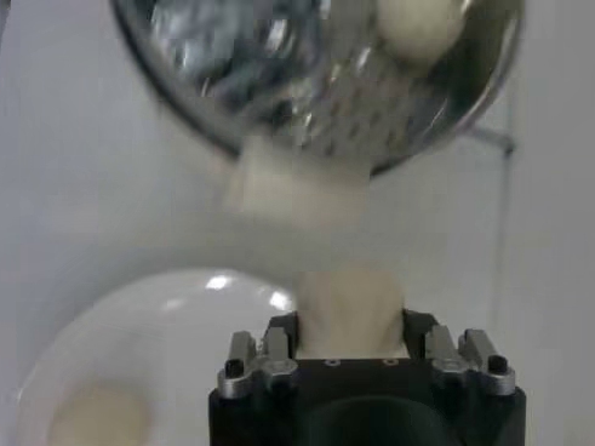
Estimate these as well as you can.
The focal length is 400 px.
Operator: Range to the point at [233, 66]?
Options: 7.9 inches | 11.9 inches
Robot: 11.9 inches
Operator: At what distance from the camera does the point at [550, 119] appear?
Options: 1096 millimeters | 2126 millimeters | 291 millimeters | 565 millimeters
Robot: 565 millimeters
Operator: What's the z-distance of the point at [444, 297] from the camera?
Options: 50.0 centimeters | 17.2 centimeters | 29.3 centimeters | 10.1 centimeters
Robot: 50.0 centimeters
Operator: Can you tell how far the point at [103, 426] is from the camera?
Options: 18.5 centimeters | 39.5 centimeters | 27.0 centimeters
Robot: 39.5 centimeters
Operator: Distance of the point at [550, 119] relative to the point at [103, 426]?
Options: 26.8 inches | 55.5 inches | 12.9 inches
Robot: 26.8 inches
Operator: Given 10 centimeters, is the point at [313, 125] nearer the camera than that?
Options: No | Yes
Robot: No
